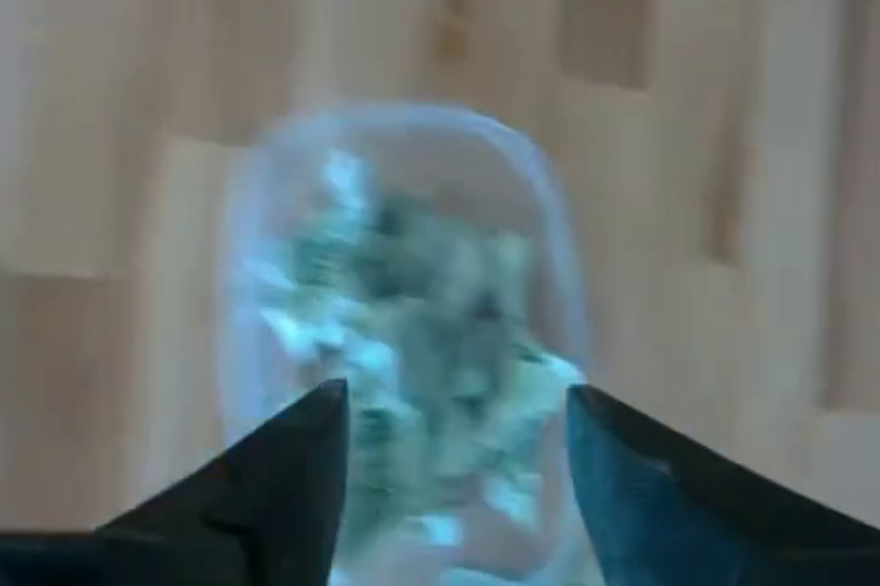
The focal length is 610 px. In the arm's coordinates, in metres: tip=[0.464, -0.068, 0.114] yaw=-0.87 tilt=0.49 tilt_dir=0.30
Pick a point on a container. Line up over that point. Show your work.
Container: pixel (398, 343)
Where the gripper would land: (382, 395)
Offset right in the image: about 0.006 m
Offset up in the image: about 0.018 m
Image right, in the arm's axes = (cos(yaw), sin(yaw)) = (cos(-0.87), sin(-0.87)) = (0.645, -0.764)
Image up, in the arm's axes = (-sin(yaw), cos(yaw)) = (0.764, 0.645)
Move = offset right * image right + offset up * image up = 0.006 * (0.645, -0.764) + 0.018 * (0.764, 0.645) = (0.018, 0.007) m
New position = tip + move = (0.464, -0.068) + (0.018, 0.007) = (0.482, -0.061) m
Distance to move = sqrt(0.018^2 + 0.007^2) = 0.019 m
Already lined up (within 0.02 m)? 0.019 < 0.02, so yes
